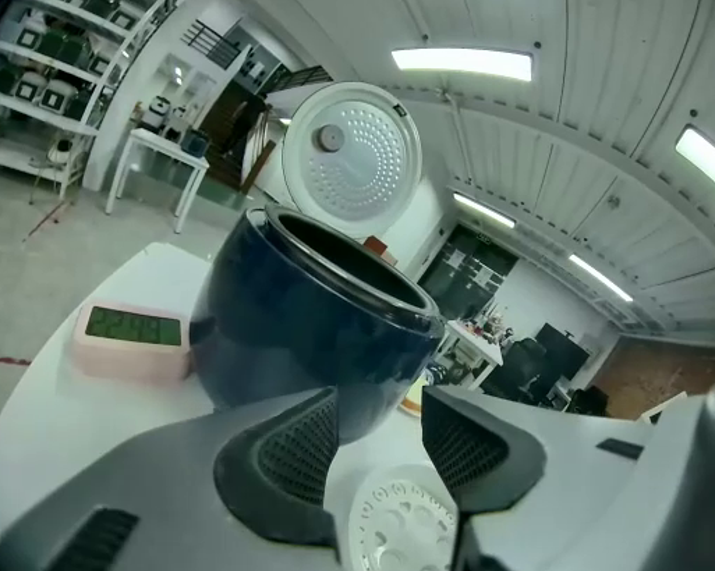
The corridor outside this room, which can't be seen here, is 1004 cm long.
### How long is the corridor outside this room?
The corridor outside this room is 1004 cm long.

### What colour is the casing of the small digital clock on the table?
The clock's casing is pale pink.

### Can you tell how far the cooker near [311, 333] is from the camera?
It's about 13.5 centimeters away.

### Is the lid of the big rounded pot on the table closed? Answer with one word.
No

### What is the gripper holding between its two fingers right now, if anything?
The gripper isn't holding anything, as its fingers are open.

